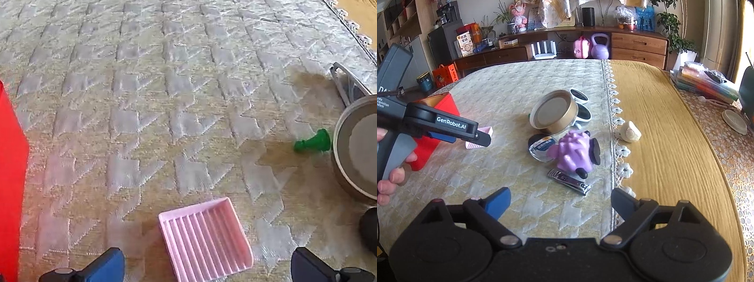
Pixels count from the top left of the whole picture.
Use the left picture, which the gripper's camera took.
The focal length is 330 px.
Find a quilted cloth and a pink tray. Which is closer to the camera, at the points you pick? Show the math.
Quilted cloth: at (142, 67), depth ≈ 26.9 cm
Pink tray: at (206, 242), depth ≈ 18.0 cm
Depths: 18.0 < 26.9
Closer to the camera: pink tray
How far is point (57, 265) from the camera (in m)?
0.166
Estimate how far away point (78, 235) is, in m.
0.178
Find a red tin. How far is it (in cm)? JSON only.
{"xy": [1, 163], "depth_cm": 15.8}
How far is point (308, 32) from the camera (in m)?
0.336
